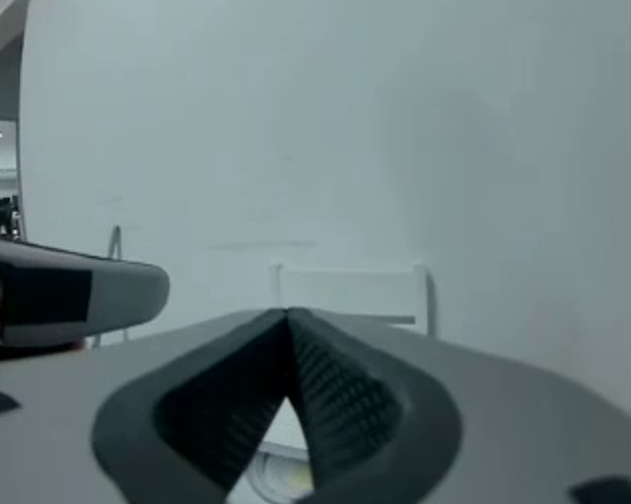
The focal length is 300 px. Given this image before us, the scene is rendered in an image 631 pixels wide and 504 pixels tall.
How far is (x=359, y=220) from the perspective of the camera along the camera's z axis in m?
0.655

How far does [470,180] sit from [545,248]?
22.0cm

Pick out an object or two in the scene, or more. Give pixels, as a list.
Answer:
- plate (283, 476)

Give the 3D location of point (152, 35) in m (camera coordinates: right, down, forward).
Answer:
(-0.476, -0.594, 0.646)

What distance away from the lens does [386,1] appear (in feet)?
1.624

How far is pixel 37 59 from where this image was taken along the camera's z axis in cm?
80.4

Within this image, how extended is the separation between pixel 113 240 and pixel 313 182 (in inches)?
26.92

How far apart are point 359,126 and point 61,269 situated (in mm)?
608

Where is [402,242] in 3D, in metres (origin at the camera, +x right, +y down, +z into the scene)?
(0.182, -0.015, 0.647)

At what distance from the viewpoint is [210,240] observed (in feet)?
2.523

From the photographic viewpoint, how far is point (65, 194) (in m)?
0.904

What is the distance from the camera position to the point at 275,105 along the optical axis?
24.61 inches

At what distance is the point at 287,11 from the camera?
54.8 cm

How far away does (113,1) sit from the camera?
64.3 centimetres

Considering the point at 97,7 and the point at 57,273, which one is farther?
the point at 97,7

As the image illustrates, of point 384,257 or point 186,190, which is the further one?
point 186,190

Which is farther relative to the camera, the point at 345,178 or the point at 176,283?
the point at 176,283

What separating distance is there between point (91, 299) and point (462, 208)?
25.03 inches
